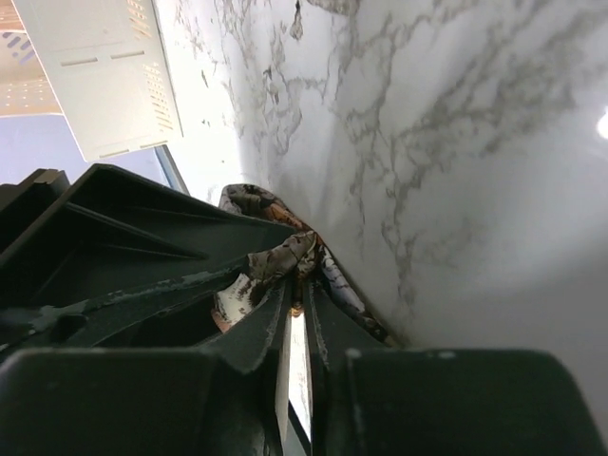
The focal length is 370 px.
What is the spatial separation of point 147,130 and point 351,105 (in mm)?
294

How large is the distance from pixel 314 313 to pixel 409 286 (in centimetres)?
2.6

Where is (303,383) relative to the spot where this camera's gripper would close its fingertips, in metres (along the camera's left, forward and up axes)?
(-0.003, 0.095, -0.081)

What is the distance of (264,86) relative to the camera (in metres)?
0.142

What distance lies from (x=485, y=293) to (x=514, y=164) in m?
0.028

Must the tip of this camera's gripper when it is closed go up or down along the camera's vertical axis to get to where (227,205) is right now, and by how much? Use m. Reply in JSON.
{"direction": "up", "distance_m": 0.031}

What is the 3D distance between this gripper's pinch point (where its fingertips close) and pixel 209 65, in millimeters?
129

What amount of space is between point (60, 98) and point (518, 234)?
337 millimetres

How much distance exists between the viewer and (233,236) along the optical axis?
0.140 m

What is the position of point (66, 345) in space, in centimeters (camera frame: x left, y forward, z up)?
(6.5, 10.1, -3.2)

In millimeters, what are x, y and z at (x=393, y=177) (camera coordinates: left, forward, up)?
(-22, 90, 12)

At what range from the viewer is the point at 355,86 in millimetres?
91

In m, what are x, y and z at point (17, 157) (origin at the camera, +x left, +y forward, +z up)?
(0.448, 0.578, 0.113)

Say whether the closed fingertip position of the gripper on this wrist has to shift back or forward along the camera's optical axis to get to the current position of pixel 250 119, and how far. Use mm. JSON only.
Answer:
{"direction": "forward", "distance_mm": 20}

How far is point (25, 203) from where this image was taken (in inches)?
5.05

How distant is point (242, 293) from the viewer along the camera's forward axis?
0.428 ft

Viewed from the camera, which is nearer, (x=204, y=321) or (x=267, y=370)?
(x=267, y=370)

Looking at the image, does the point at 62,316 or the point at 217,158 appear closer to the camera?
the point at 62,316

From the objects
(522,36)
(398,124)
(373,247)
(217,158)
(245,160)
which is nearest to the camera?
(522,36)

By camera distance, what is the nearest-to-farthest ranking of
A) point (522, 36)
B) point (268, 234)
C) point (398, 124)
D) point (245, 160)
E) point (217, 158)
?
point (522, 36) < point (398, 124) < point (268, 234) < point (245, 160) < point (217, 158)

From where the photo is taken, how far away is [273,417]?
0.071m

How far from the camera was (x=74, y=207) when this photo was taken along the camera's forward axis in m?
0.123

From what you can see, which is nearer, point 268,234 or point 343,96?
point 343,96

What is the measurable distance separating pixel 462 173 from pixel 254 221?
0.091 metres

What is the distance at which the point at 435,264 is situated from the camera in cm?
8.6

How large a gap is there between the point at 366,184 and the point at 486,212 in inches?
1.51

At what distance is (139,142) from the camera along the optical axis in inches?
13.40
